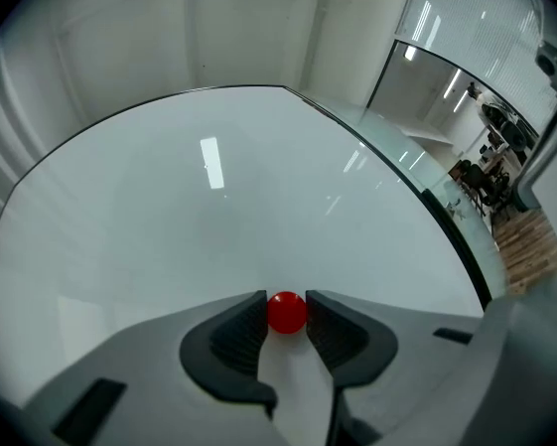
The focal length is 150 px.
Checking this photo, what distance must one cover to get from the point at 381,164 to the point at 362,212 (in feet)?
0.51

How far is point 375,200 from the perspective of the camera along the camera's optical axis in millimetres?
183

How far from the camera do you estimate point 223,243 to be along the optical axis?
127mm

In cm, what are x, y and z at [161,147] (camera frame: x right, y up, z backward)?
(-18.4, 11.6, -18.5)

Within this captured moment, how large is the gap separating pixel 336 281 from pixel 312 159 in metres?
0.17

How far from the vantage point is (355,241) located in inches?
5.70

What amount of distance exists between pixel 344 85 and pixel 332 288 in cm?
225.7

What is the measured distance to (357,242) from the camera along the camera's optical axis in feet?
0.47

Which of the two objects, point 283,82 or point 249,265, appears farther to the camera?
point 283,82

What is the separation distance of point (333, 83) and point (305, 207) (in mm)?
2317

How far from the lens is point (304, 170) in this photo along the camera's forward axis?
0.628 feet

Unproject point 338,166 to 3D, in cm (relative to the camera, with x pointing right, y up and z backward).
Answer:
(9.0, 8.7, -20.9)

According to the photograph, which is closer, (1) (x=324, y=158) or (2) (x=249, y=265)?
(2) (x=249, y=265)

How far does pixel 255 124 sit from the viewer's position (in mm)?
243

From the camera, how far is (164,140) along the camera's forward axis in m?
0.20

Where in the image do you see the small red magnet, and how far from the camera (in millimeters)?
(286, 313), 100 millimeters

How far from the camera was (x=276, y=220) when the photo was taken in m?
0.15

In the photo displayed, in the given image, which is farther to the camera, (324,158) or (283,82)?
(283,82)
